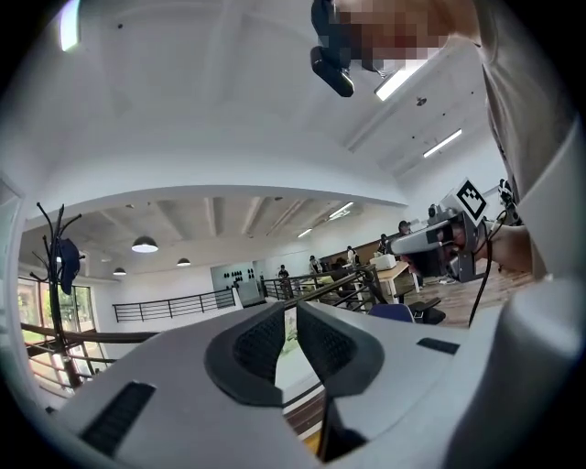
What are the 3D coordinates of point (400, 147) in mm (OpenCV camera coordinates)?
(3004, -2430, 2832)

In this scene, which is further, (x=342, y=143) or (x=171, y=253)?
(x=171, y=253)

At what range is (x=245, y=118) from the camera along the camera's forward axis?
5.371 ft

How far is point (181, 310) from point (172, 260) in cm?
192.7

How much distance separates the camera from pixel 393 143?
2.72 meters

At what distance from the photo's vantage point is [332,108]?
75.40 inches

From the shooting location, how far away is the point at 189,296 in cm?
435.0

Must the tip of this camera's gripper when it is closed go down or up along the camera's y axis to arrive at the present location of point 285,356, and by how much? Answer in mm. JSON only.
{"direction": "down", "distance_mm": 301}

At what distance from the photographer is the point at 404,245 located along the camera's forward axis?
18.8cm

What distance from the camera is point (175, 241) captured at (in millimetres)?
4459

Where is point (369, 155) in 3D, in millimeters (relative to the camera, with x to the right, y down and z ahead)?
(2067, -2119, 3081)

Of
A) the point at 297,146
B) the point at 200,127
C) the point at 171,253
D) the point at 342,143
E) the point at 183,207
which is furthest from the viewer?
the point at 171,253

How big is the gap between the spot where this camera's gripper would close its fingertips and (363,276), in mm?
1317

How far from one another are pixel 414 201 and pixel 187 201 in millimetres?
6917

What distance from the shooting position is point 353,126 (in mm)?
2329

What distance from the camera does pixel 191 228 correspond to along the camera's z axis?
4.28 metres

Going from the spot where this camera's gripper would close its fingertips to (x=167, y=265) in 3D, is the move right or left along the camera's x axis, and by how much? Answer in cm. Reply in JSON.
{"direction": "left", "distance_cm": 463.1}

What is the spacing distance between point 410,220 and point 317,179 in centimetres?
414.6

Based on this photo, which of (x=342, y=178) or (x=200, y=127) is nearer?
(x=200, y=127)

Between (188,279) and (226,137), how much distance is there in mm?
5319

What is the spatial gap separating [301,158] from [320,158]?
1.392ft

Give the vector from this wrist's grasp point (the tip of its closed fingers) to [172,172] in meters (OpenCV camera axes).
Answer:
(-1.086, -0.622, 0.854)

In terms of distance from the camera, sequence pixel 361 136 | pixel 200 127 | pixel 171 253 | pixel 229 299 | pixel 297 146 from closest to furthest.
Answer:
pixel 200 127, pixel 297 146, pixel 361 136, pixel 171 253, pixel 229 299

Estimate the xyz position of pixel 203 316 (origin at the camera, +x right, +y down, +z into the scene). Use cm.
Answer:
(-343.7, 320.0, 443.8)

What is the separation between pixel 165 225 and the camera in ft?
11.26

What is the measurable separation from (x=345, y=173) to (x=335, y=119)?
115.0 cm
